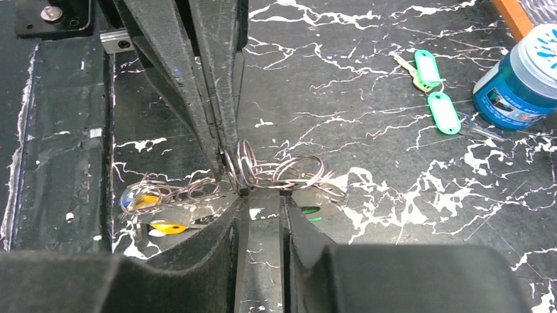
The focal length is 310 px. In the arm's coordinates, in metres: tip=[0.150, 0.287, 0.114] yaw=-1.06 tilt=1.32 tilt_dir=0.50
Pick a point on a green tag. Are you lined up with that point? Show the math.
Green tag: pixel (446, 118)
Going straight down, the gripper lands at: (259, 244)
Error right in the picture: about 0.175 m
Error up in the picture: about 0.118 m
Picture right, in the arm's axes = (cos(yaw), sin(yaw)) = (cos(-1.06), sin(-1.06)) = (0.489, -0.872)
Picture up, in the arm's axes = (-sin(yaw), cos(yaw)) = (0.872, 0.489)
Move = error right * picture right + error up * picture up = 0.175 * (0.489, -0.872) + 0.118 * (0.872, 0.489) = (0.188, -0.095) m
Goal = tip + move = (0.150, 0.287) + (0.188, -0.095) = (0.338, 0.192) m
Distance to move = sqrt(0.188^2 + (-0.095)^2) = 0.211 m
Lined up (within 0.02 m)? 0.211 >= 0.02, so no
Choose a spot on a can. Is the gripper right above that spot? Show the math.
Can: pixel (529, 84)
Going straight down, the gripper lands at: (259, 244)
Error right in the picture: about 0.218 m
Error up in the picture: about 0.119 m
Picture right, in the arm's axes = (cos(yaw), sin(yaw)) = (cos(-1.06), sin(-1.06)) = (0.489, -0.872)
Picture up, in the arm's axes = (-sin(yaw), cos(yaw)) = (0.872, 0.489)
Move = error right * picture right + error up * picture up = 0.218 * (0.489, -0.872) + 0.119 * (0.872, 0.489) = (0.210, -0.132) m
Goal = tip + move = (0.150, 0.287) + (0.210, -0.132) = (0.360, 0.155) m
Distance to move = sqrt(0.210^2 + (-0.132)^2) = 0.248 m
Lined up (within 0.02 m)? 0.248 >= 0.02, so no
